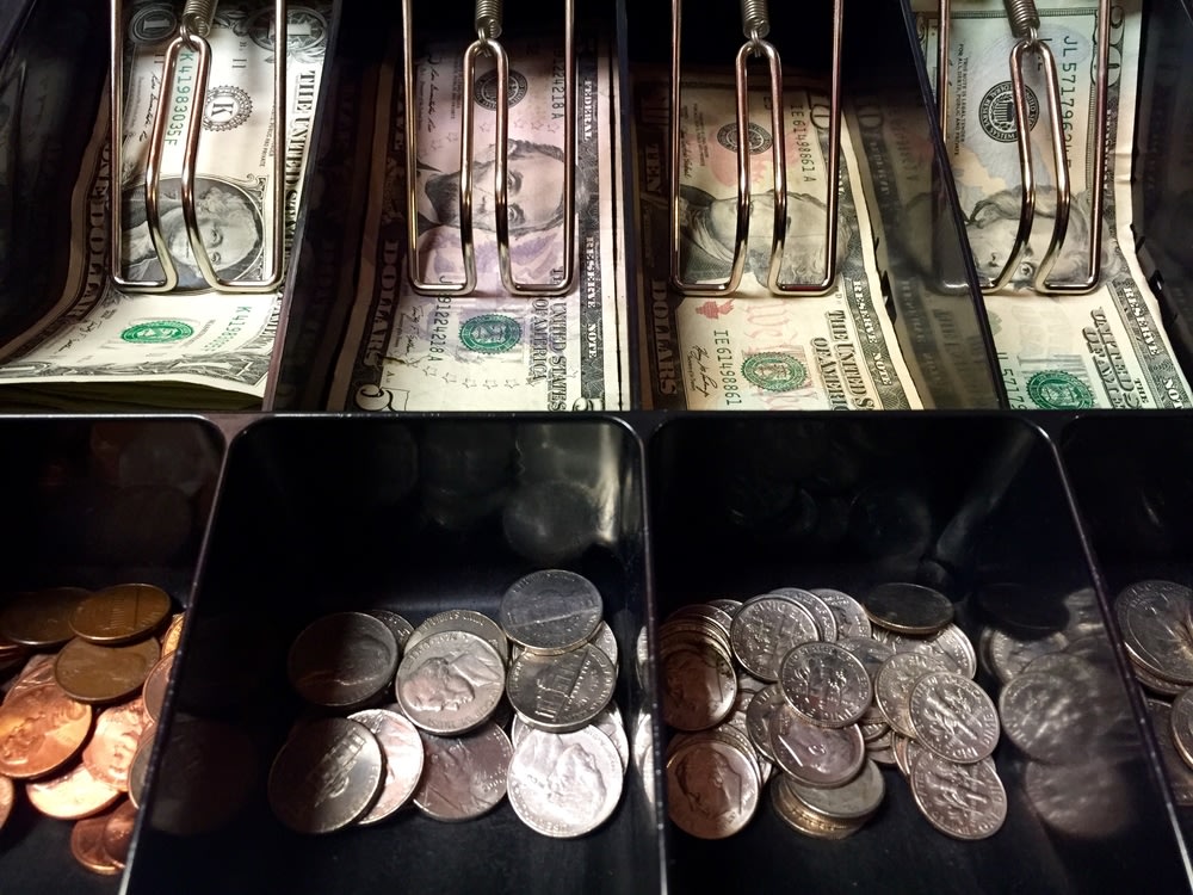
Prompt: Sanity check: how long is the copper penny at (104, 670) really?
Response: 0.019m

